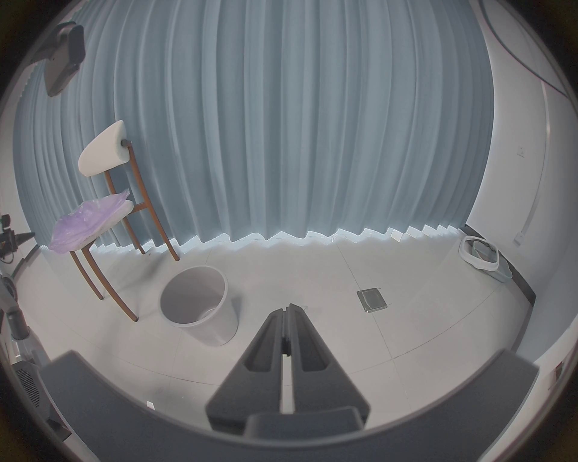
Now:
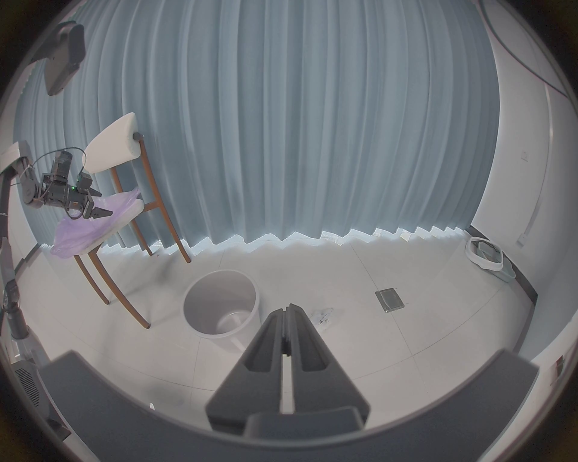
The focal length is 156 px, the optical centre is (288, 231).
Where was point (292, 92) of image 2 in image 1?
[271, 94]
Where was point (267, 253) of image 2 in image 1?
[252, 252]
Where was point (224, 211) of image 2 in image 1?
[211, 211]
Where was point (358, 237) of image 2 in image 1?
[345, 237]
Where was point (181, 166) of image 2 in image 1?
[170, 168]
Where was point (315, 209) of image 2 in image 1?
[298, 208]
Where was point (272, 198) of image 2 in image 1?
[256, 197]
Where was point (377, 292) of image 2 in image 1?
[358, 292]
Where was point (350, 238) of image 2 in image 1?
[337, 238]
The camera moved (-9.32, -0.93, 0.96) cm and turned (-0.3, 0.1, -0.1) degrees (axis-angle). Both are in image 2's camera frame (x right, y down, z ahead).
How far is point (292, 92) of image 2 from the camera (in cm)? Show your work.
Same point in image 1: (271, 94)
Lens distortion: too large to triangulate
Depth: about 54.2 cm
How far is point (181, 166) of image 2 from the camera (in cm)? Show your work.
Same point in image 1: (170, 168)
Lens distortion: too large to triangulate
Depth: about 67.7 cm
